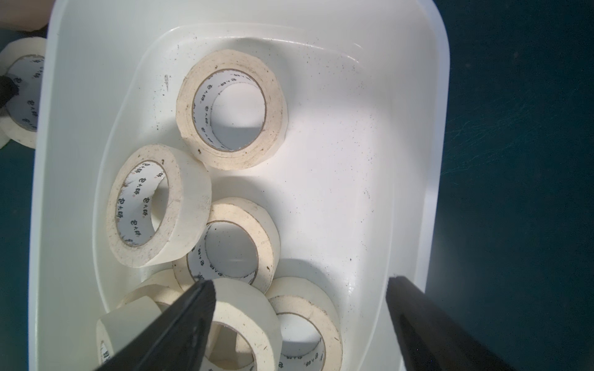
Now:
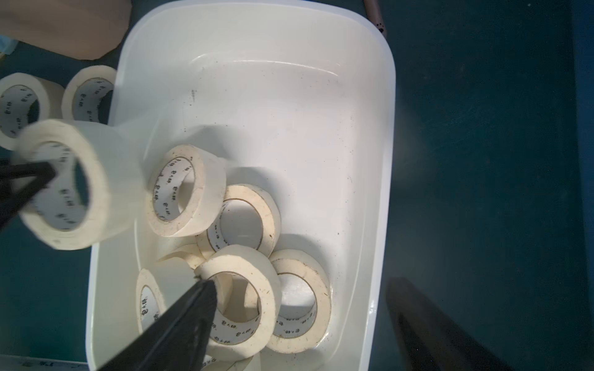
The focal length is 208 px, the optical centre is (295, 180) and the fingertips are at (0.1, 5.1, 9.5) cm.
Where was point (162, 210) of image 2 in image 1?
[130, 231]
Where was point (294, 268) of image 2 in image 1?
[298, 307]
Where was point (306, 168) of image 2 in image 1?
[312, 178]
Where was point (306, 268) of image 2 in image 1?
[312, 307]
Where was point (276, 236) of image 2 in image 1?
[274, 266]
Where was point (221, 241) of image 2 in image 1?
[206, 268]
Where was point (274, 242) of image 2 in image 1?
[272, 274]
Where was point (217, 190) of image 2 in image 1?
[201, 201]
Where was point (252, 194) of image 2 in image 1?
[244, 216]
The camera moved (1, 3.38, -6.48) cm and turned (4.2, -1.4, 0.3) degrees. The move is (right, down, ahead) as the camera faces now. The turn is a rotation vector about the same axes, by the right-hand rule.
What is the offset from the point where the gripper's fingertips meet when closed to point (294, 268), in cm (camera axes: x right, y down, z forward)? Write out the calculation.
Match in image 1: (298, 307)
Lens distortion: small
Without the rotation = (298, 307) rotated by (-4.2, 1.4, -0.3) degrees = (304, 329)
Shift in y = 329 - 268 = 61 px
Pixels from centre = 329 - 180 = 149 px
Depth = (focal length * move down - pixels from centre * move ahead) / shift = (208 * 3.38 - 149 * (-6.48)) / 61 = (703.04 - (-965.52)) / 61 = 1668.56 / 61 = 27.4 cm
Right of the camera: about -0.1 cm
Down from the camera: about 10.8 cm
Offset = (right, down, depth) - fingertips = (-0.1, 10.8, 27.4) - (0.1, 5.1, 9.5) = (-0.2, 5.7, 17.9) cm
Between the fingers? no
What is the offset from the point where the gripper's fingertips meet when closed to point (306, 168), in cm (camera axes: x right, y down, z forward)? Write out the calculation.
Match in image 1: (312, 178)
Lens distortion: small
Without the rotation = (312, 178) rotated by (-4.2, 1.4, -0.3) degrees = (317, 193)
Shift in y = 193 - 168 = 25 px
Pixels from centre = 193 - 180 = 13 px
Depth = (focal length * move down - pixels from centre * move ahead) / shift = (208 * 3.38 - 13 * (-6.48)) / 25 = (703.04 - (-84.24)) / 25 = 787.28 / 25 = 31.5 cm
Right of the camera = (x - centre x) * depth / focal length = (306 - 295) * 31.5 / 208 = 1.7 cm
Down from the camera = (y - centre y) * depth / focal length = (168 - 180) * 31.5 / 208 = -1.8 cm
Offset = (right, down, depth) - fingertips = (1.7, -1.8, 31.5) - (0.1, 5.1, 9.5) = (1.6, -6.9, 22.0) cm
Between the fingers? no
